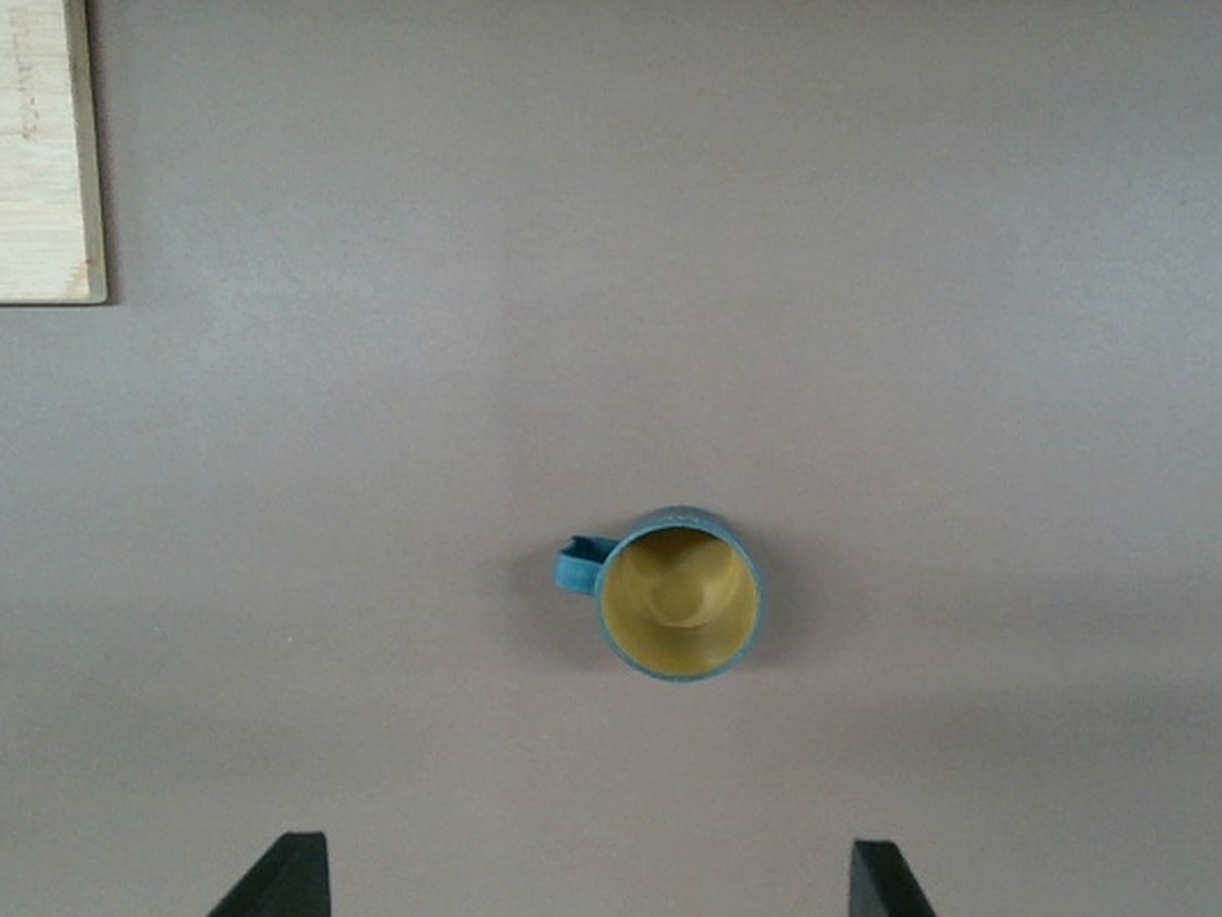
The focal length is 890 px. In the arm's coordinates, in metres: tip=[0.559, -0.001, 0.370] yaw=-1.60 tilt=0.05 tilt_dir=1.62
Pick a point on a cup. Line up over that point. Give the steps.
Cup: pixel (678, 587)
Where the gripper would land: (659, 561)
Error right in the image ≈ 0.011 m
Error up in the image ≈ -0.016 m
Image right, in the arm's axes = (cos(yaw), sin(yaw)) = (cos(-1.60), sin(-1.60)) = (-0.029, -1.000)
Image up, in the arm's axes = (-sin(yaw), cos(yaw)) = (1.000, -0.029)
Move = error right × image right + error up × image up = 0.011 × (-0.029, -1.000) + (-0.016) × (1.000, -0.029) = (-0.016, -0.011) m
New position = tip + move = (0.559, -0.001) + (-0.016, -0.011) = (0.543, -0.012) m
Distance to move = √((-0.016)² + (-0.011)²) = 0.019 m
Lined up before moving (within 0.02 m)? 0.019 < 0.02, so yes
